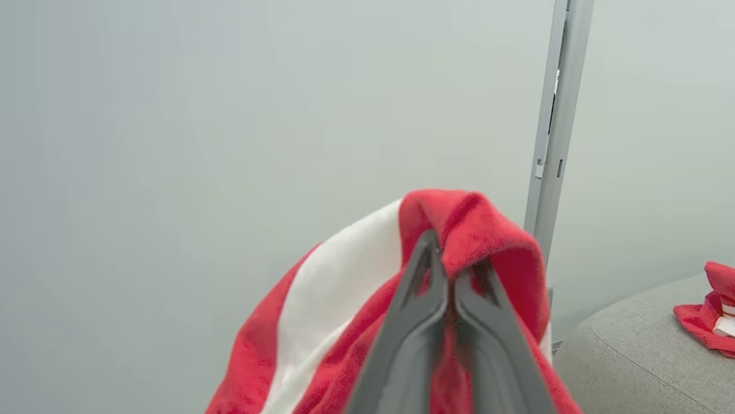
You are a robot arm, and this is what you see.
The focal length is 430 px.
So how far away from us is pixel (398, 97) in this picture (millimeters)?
606 mm
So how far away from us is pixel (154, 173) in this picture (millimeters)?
527 mm
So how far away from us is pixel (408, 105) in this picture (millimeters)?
616 mm
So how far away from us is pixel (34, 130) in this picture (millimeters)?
474 mm
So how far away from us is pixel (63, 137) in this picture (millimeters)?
484 mm
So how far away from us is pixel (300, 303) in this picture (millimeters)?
129 mm
